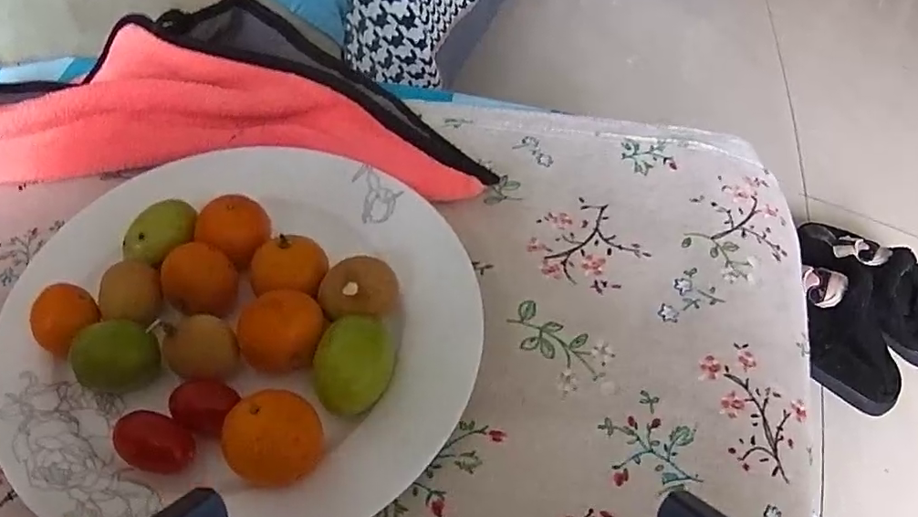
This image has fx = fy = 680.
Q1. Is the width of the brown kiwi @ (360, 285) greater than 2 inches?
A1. nope

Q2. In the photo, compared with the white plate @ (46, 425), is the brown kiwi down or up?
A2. up

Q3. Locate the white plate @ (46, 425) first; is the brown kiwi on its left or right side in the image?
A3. right

